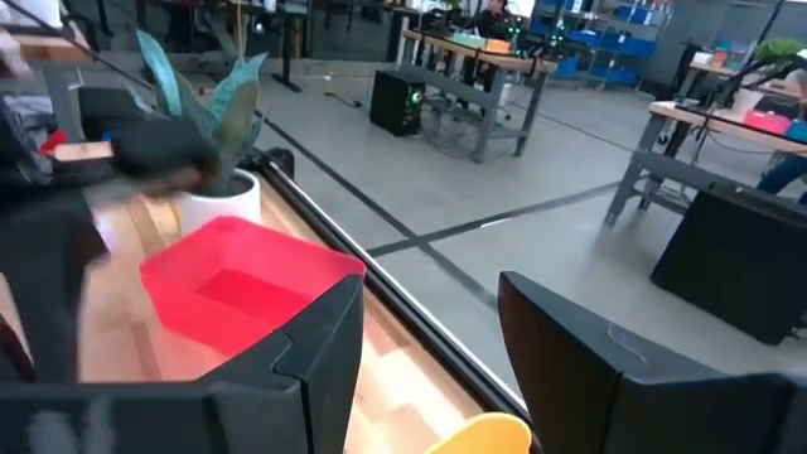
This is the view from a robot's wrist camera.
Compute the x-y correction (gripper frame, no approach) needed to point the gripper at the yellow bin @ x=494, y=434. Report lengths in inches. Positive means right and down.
[+2.1, +7.0]
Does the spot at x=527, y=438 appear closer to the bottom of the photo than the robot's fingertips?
yes
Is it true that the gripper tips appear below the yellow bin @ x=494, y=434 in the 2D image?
no
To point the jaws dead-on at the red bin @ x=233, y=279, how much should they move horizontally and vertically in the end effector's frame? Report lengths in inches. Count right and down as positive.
[-8.0, +6.6]
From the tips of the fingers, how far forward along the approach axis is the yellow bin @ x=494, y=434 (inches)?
4.7
